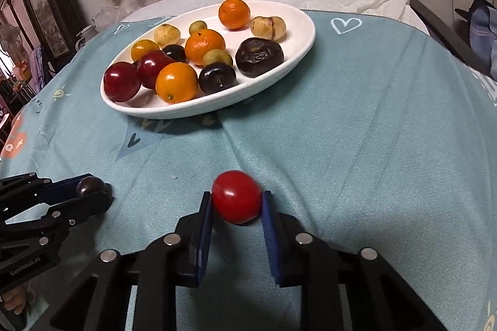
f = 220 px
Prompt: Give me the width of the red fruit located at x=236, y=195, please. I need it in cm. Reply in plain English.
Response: My estimate is 2.6 centimetres.

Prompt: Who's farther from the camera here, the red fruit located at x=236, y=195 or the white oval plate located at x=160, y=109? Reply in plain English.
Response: The white oval plate is further away.

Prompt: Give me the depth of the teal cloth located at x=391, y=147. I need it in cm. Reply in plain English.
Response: 11.2 centimetres from the camera.

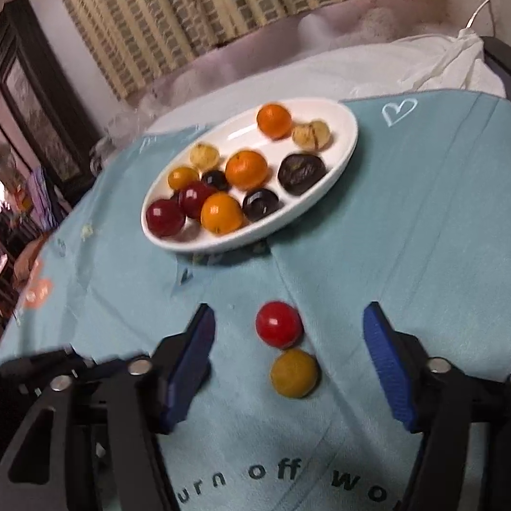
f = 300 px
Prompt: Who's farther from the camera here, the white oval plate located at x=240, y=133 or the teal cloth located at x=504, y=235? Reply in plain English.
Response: The white oval plate is further away.

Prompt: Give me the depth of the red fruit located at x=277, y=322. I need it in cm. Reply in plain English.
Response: 17.1 centimetres from the camera.

